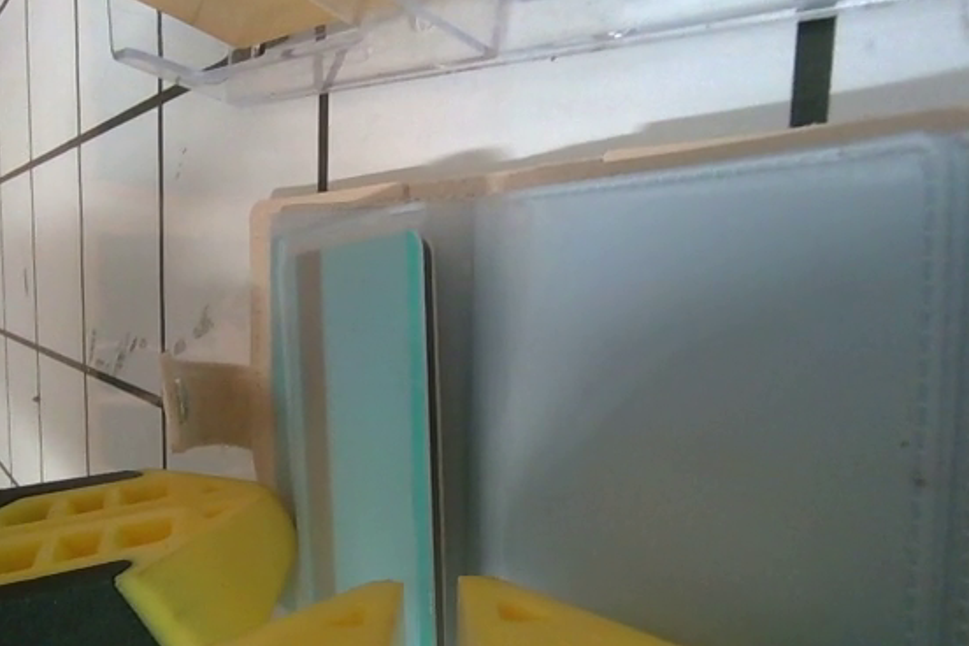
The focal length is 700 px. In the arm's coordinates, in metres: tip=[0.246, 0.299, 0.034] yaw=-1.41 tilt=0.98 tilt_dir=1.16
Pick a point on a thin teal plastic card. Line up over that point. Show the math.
Thin teal plastic card: pixel (374, 459)
Spot straight below the gripper: (531, 583)
Gap right in the picture: about -0.030 m
Gap up in the picture: about 0.017 m
Picture right, in the arm's axes = (cos(yaw), sin(yaw)) = (cos(-1.41), sin(-1.41)) = (0.160, -0.987)
Picture up, in the arm's axes = (-sin(yaw), cos(yaw)) = (0.987, 0.160)
Move = gap right * picture right + gap up * picture up = -0.030 * (0.160, -0.987) + 0.017 * (0.987, 0.160) = (0.012, 0.032) m
New position = tip + move = (0.246, 0.299) + (0.012, 0.032) = (0.258, 0.331) m
Distance to move = sqrt(0.012^2 + 0.032^2) = 0.034 m
Already lined up (within 0.02 m)? 0.034 >= 0.02, so no
